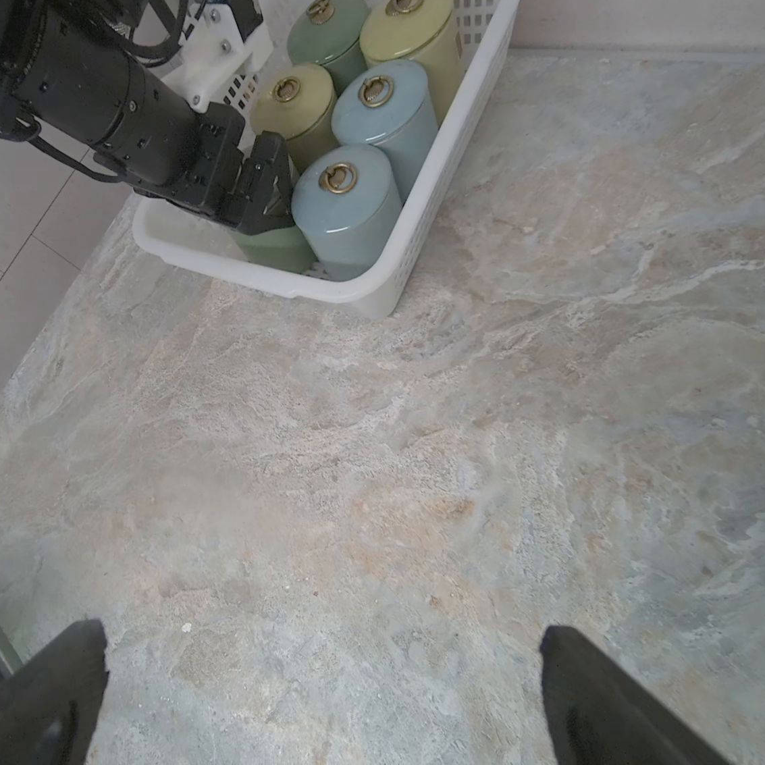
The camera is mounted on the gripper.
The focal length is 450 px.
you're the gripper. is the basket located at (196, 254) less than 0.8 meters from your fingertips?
Yep.
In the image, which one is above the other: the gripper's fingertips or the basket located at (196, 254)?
The basket located at (196, 254).
